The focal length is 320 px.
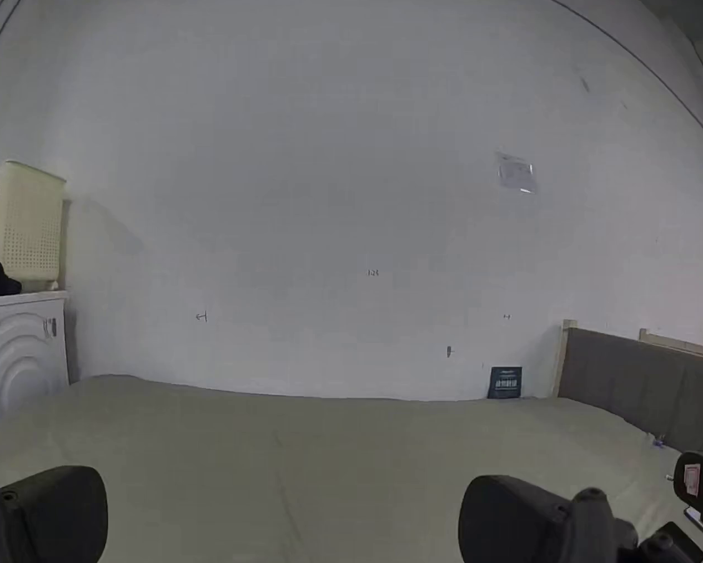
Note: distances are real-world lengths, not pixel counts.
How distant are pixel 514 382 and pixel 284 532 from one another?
1210 mm

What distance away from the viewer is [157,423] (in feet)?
2.174

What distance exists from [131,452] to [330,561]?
0.486 meters

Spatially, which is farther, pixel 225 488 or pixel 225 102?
pixel 225 102

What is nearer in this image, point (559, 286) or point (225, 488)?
point (225, 488)

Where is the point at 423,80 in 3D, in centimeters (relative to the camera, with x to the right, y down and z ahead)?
(35.8, -89.8, 124.1)

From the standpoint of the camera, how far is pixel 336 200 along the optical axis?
3.846 ft

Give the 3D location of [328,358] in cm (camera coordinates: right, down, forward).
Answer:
(-8.2, 28.6, 114.6)

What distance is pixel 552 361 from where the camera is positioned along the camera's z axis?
50.58 inches

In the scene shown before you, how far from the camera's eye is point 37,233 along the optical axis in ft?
2.548

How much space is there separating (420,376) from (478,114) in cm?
117.5

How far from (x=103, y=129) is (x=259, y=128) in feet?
2.489

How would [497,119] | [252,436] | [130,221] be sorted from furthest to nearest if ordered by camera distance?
[497,119] → [130,221] → [252,436]

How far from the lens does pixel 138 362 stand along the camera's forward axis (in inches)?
40.89

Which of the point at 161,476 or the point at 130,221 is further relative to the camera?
the point at 130,221

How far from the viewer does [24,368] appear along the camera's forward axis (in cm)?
62.1

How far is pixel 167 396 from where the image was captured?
0.870 meters

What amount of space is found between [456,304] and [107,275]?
1.435 meters

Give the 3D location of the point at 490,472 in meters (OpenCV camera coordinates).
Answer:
(0.341, 0.413, 0.598)

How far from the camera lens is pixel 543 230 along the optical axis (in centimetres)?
130.2

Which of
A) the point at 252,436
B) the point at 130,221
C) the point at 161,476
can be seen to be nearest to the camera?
the point at 161,476

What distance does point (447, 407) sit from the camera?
1061 millimetres

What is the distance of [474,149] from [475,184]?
16.4cm
